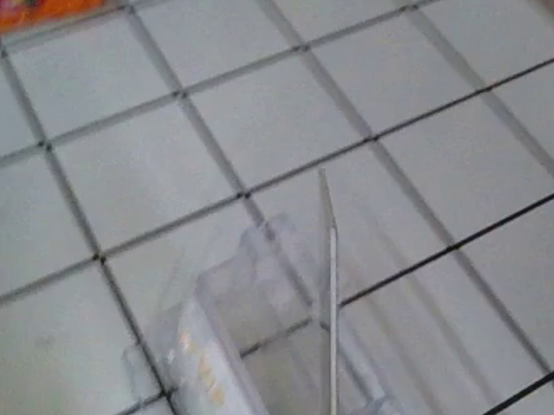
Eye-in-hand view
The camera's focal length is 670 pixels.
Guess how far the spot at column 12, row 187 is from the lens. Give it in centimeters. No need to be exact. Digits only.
44
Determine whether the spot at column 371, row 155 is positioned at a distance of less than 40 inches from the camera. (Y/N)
Y
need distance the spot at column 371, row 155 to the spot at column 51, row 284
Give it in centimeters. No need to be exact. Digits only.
22
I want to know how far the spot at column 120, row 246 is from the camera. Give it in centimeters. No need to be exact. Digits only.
42
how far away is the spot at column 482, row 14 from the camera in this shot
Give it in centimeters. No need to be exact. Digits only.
54
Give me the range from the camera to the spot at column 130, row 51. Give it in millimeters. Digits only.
513
